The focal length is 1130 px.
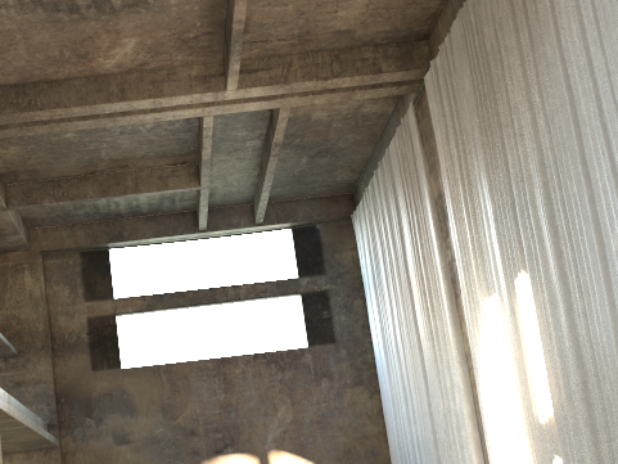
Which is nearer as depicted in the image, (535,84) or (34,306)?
(535,84)

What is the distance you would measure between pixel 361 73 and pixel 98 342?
37.0 feet

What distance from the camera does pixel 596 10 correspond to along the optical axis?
12.6 m

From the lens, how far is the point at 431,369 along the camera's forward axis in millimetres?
21829

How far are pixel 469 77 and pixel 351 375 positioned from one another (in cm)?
1237

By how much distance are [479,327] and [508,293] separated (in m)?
1.79

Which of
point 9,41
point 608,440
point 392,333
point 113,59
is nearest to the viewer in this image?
point 608,440

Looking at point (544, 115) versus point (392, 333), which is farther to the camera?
point (392, 333)

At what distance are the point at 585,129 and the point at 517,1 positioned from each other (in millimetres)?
2541

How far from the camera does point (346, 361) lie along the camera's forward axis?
92.5 ft

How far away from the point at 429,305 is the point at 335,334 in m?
7.35

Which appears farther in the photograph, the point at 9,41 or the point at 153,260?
the point at 153,260

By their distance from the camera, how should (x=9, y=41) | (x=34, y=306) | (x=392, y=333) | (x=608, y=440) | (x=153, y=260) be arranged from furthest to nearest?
1. (x=153, y=260)
2. (x=34, y=306)
3. (x=392, y=333)
4. (x=9, y=41)
5. (x=608, y=440)

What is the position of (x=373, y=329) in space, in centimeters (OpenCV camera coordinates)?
(152, 235, 2722)

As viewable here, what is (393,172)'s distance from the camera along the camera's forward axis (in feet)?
76.4

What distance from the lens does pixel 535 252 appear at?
15.3 metres

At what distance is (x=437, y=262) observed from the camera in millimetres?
20570

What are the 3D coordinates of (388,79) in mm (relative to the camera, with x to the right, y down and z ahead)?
(1371, -2671, 20231)

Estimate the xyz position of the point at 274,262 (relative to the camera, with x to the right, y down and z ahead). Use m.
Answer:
(-1.79, 1.58, 57.51)

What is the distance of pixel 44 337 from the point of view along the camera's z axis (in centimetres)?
2721

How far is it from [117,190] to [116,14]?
25.2 ft

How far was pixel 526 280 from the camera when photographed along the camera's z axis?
619 inches

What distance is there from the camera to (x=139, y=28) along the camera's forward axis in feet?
58.8
